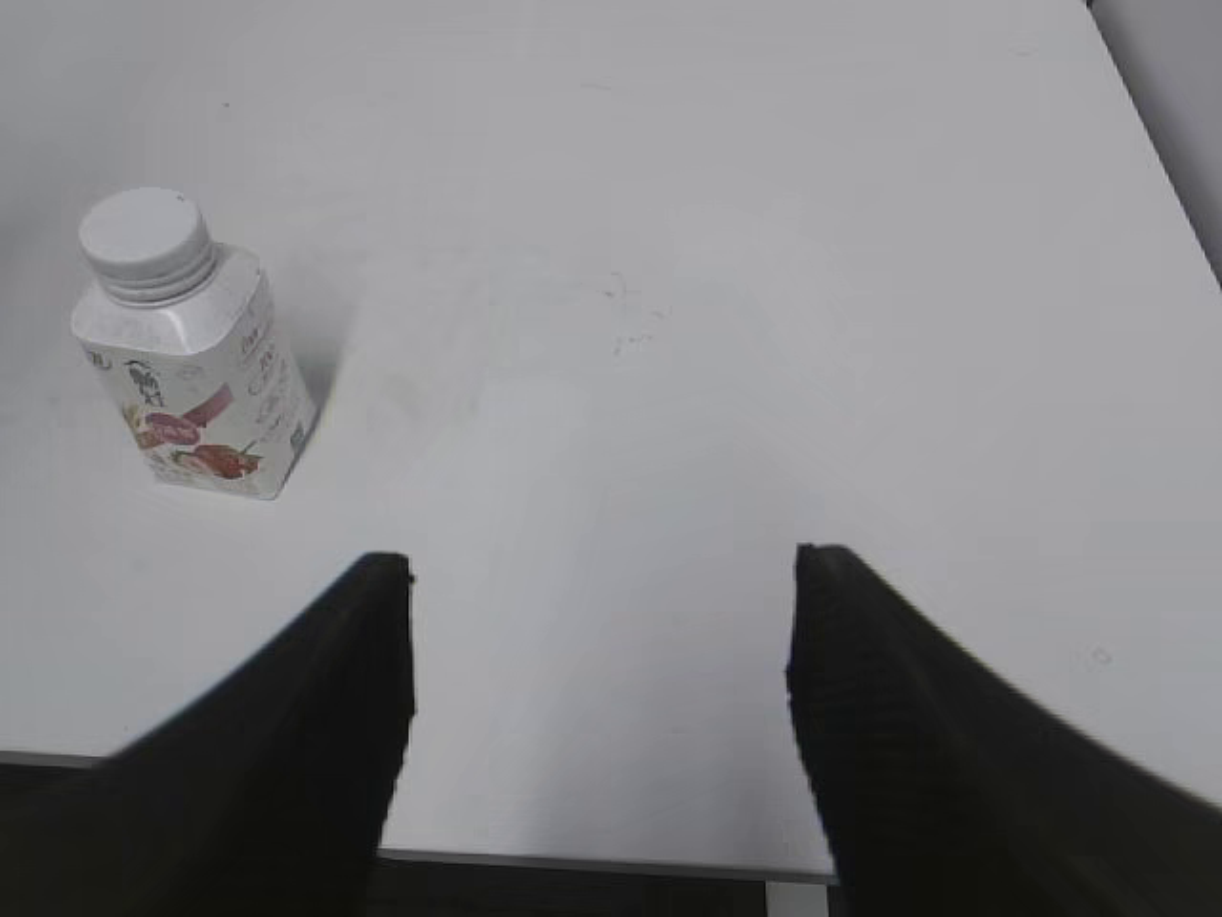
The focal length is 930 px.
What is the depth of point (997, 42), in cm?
60.5
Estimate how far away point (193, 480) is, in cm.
38.0
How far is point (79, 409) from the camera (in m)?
0.408
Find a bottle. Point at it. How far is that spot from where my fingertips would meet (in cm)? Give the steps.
Where the fingertips would meet: pixel (606, 620), depth ≈ 12.1 cm
Bottle: pixel (172, 319), depth ≈ 30.6 cm
Forward = object depth - fingertip depth = 30.6 - 12.1 = 18.5 cm
Right of the fingertips ≈ -14.2 cm
Down from the fingertips ≈ -5.9 cm
Total distance = sqrt(forward^2 + right^2 + down^2) = sqrt(18.5^2 + (-14.2)^2 + (-5.9)^2) = 24.1 cm
